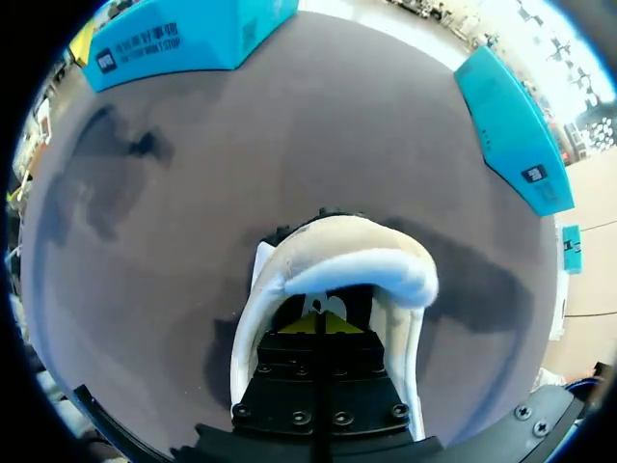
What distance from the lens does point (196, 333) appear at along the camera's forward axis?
5.22 inches

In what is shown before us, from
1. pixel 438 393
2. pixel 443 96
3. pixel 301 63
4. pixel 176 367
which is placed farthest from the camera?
pixel 443 96

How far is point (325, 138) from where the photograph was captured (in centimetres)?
18.3

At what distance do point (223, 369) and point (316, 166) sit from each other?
7.90 inches

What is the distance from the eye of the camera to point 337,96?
19.6 centimetres

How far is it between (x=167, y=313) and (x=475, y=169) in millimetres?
427

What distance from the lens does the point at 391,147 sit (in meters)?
0.201

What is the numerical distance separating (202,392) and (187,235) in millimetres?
146

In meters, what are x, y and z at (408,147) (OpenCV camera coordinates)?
(0.101, -0.106, 0.207)

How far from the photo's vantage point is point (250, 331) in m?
0.085

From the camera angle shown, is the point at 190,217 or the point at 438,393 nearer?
the point at 190,217

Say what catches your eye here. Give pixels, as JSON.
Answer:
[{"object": "padded heel collar", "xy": [359, 266]}]

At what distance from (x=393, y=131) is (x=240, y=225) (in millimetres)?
196

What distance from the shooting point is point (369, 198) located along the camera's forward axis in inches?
7.23

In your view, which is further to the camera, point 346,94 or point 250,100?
point 346,94

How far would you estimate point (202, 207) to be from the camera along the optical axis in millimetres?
149

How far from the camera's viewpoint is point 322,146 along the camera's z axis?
18.1 cm

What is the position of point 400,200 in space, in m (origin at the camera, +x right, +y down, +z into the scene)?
(0.079, -0.037, 0.192)
